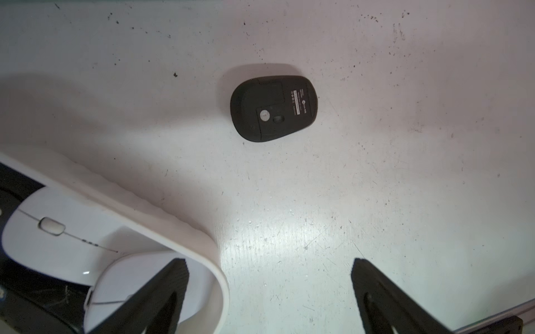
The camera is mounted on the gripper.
<question>Actual length of the black mouse at (274, 103), please. Report lengths in cm.</question>
<answer>9.2 centimeters.</answer>
